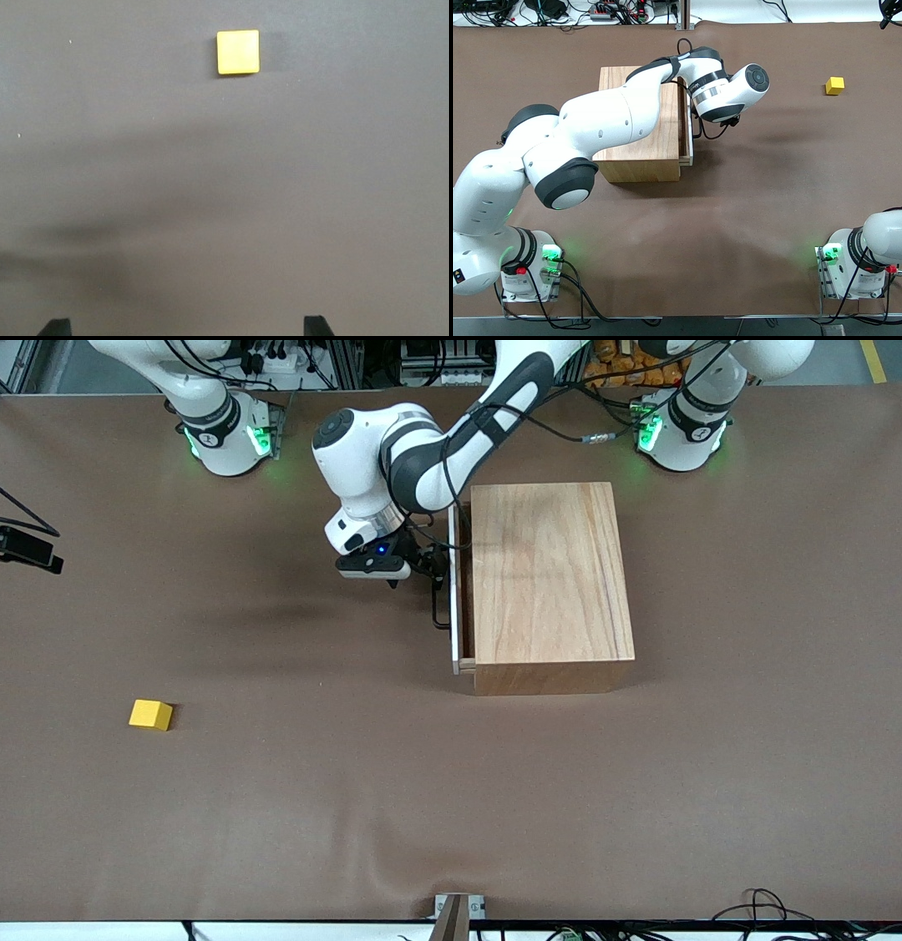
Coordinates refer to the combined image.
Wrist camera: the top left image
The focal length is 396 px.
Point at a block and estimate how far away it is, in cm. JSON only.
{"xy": [239, 52], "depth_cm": 49.0}
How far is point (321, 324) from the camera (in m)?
0.14
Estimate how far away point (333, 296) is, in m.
0.61
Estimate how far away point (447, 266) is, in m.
0.59
